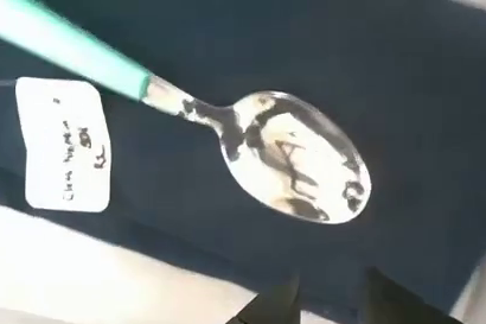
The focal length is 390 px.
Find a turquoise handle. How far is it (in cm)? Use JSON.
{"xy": [20, 21], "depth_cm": 13.1}
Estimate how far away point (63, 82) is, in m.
0.143
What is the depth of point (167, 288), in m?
0.176
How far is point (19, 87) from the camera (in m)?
0.146
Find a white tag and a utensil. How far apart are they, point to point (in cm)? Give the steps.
White tag: pixel (62, 119), depth ~ 14.7 cm
Utensil: pixel (294, 160), depth ~ 13.6 cm
Offset across the image ~ 9.1 cm
Depth offset = 14.7 - 13.6 = 1.1 cm
Distance = sqrt(offset across the image**2 + depth offset**2) = sqrt(9.1**2 + 1.1**2) = 9.2 cm
